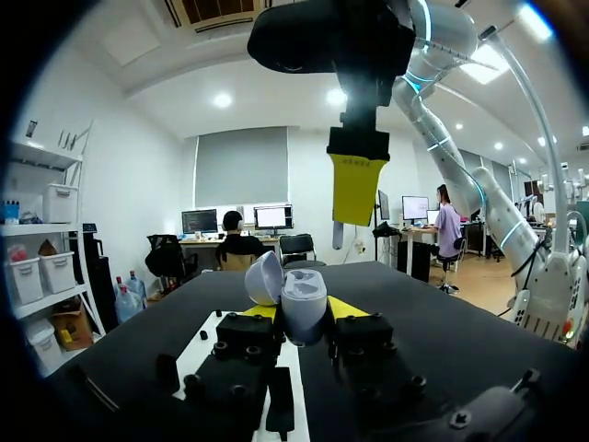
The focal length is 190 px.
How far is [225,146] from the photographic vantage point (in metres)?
2.784

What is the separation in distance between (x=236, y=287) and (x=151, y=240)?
6.202ft

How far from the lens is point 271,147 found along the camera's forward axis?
9.344ft

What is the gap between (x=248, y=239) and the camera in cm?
164.5

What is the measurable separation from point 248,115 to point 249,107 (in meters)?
0.232

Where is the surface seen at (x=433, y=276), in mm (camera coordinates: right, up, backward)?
(1921, -766, -2316)

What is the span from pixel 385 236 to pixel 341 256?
962 mm

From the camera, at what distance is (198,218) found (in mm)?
2494

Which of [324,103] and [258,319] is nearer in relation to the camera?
[258,319]

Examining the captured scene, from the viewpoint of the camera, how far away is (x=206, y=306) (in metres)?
0.361

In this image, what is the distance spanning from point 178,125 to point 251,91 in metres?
1.340

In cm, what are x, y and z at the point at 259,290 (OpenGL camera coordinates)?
(-2.3, -3.4, -9.5)

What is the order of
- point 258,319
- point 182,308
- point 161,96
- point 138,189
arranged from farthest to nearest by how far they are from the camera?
point 138,189 > point 161,96 > point 182,308 > point 258,319

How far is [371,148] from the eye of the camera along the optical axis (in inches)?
2.92

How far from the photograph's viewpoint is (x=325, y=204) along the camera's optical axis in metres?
2.955

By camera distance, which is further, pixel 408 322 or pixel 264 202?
pixel 264 202

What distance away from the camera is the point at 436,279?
2.186 m
